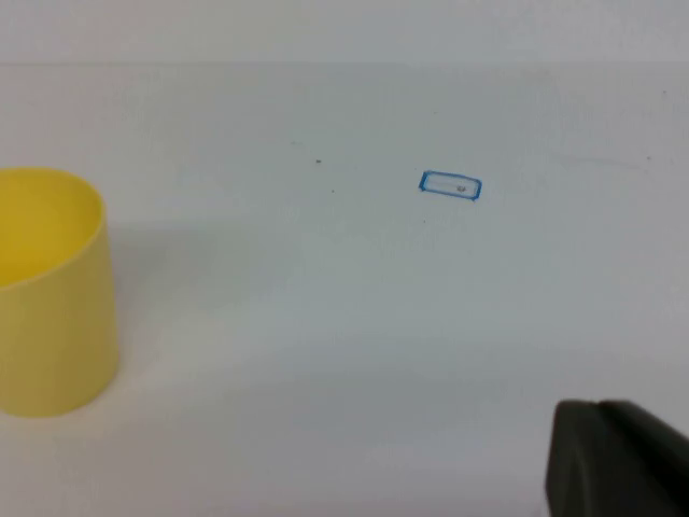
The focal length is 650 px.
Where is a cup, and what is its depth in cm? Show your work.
Pixel: (58, 333)
Opposite edges: (59, 170), (59, 414)
Size in the image = 414 - 170 = 244 px
Real size ≈ 9.9 cm
Depth = focal length * real size / size in the image = 650 * 9.9 / 244 = 26.4 cm
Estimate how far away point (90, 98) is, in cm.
45.5
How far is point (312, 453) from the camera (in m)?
0.252
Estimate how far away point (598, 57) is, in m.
0.510
